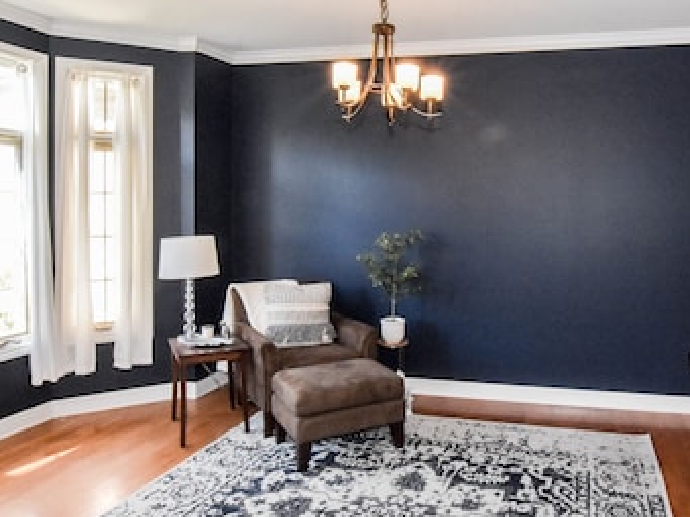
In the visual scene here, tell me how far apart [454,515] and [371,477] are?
1.99ft

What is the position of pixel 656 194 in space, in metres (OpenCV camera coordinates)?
(2.28, -0.46, 4.13)

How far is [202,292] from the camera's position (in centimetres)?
514

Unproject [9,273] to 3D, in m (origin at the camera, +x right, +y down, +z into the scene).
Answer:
(-2.21, 0.08, 4.49)

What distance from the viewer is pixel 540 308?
178 inches

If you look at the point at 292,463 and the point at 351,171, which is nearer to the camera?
the point at 292,463

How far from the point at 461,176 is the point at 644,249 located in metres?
1.48

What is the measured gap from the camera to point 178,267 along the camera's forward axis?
4336 mm

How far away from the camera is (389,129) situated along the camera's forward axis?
15.9 ft

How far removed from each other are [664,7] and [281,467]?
3.62 metres

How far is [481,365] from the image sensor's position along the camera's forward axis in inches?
186

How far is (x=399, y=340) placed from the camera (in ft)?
14.8

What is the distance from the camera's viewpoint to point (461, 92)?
461 cm

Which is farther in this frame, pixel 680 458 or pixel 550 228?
pixel 550 228

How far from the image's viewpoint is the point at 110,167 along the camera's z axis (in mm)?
4793

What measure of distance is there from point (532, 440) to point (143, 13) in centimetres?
378

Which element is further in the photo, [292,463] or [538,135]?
[538,135]

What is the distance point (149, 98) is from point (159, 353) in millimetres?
1946

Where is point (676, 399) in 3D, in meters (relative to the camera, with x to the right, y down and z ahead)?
(2.42, 1.04, 4.20)

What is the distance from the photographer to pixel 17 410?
4540mm

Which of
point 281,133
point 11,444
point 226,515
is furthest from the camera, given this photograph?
point 281,133

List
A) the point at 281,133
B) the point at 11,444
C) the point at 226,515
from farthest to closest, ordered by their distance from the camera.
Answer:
the point at 281,133 > the point at 11,444 > the point at 226,515

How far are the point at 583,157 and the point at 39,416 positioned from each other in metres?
4.27
